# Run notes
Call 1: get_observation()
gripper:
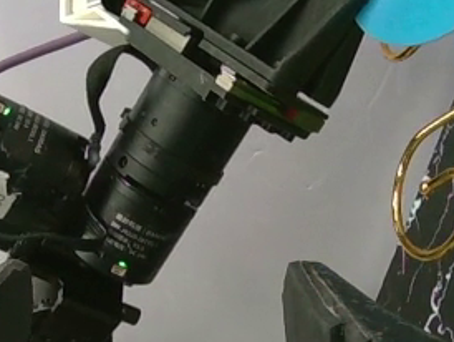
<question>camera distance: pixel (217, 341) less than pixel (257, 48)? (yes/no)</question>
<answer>no</answer>
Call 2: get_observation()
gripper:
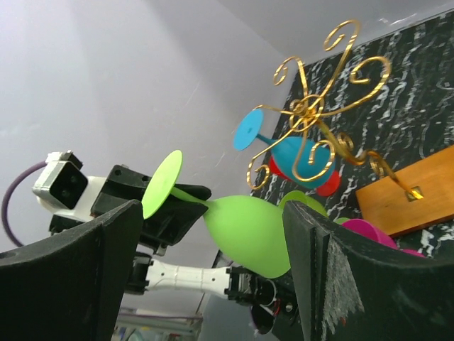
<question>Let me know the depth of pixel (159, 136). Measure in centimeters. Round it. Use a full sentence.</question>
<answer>The range from the camera to pixel (159, 136) is 86 cm.</answer>
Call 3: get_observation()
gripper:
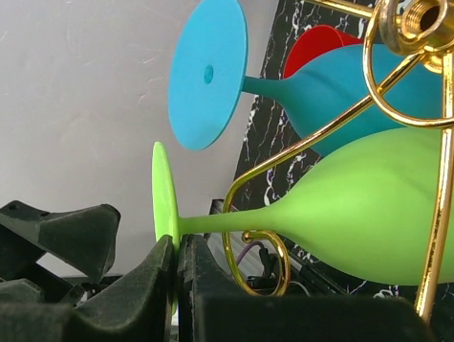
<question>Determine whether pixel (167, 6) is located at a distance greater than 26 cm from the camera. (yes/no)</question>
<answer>yes</answer>
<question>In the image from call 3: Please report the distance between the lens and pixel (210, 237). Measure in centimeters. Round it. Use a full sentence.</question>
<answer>Measured from the camera, pixel (210, 237) is 82 cm away.</answer>
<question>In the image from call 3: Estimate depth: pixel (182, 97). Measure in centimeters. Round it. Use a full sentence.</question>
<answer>Judging by eye, pixel (182, 97) is 21 cm from the camera.</answer>
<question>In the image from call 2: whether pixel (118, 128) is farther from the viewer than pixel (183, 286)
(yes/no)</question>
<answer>yes</answer>
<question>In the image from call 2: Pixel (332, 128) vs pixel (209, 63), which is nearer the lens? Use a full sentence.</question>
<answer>Between pixel (209, 63) and pixel (332, 128), the nearer to the camera turns out to be pixel (332, 128).</answer>
